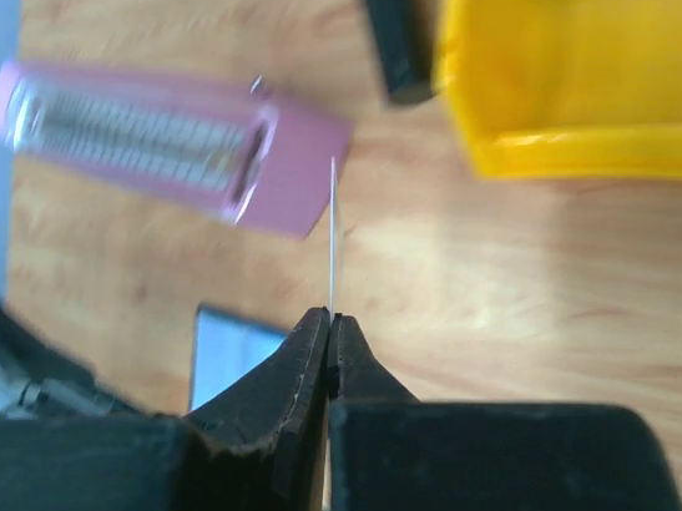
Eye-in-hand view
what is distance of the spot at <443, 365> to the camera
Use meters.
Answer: 0.336 meters.
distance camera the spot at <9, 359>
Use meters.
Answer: Approximately 0.377 meters.
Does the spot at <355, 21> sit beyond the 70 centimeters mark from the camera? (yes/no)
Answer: no
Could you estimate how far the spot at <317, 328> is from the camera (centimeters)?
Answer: I'd estimate 13.0 centimeters.
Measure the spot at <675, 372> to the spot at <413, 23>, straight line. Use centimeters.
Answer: Looks like 23.9 centimeters.
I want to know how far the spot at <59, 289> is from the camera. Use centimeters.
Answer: Around 66.1 centimeters.
